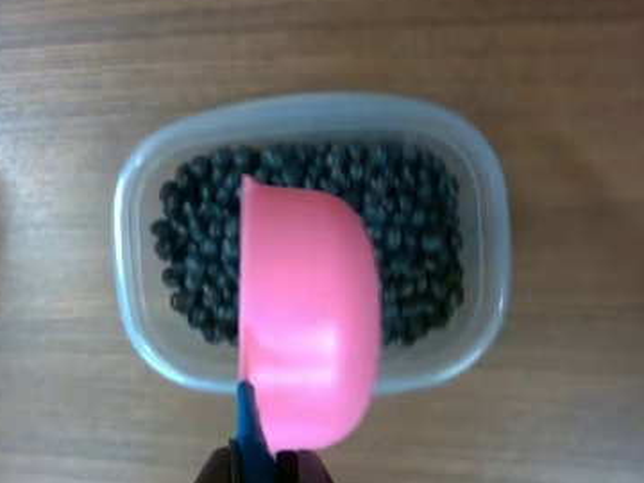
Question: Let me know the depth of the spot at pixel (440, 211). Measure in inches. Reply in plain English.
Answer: Relative to the camera, the spot at pixel (440, 211) sits at a depth of 10 in.

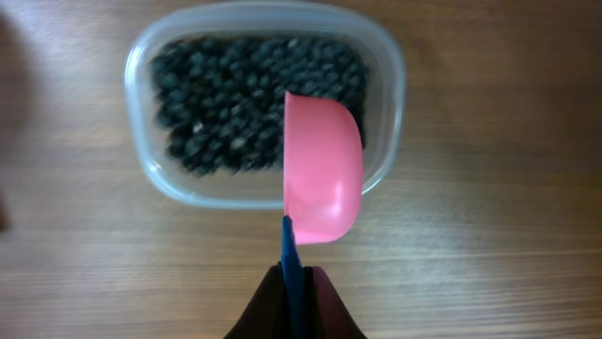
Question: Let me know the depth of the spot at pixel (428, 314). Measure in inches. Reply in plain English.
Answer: Relative to the camera, the spot at pixel (428, 314) sits at a depth of 14 in.

